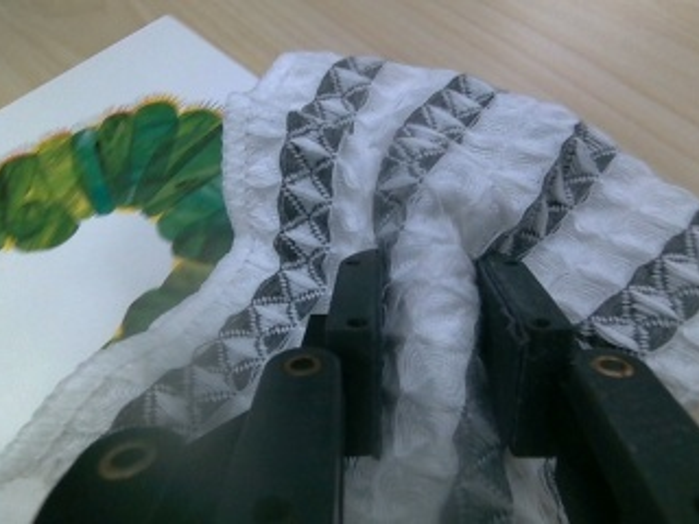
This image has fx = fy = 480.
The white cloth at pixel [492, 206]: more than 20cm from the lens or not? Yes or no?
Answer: No.
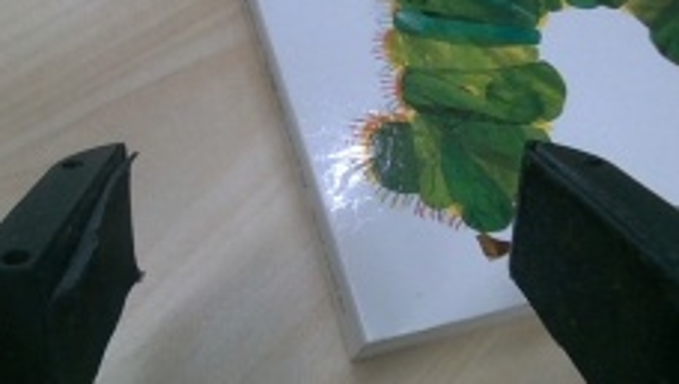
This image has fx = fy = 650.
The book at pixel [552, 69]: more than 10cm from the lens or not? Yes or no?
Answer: Yes.
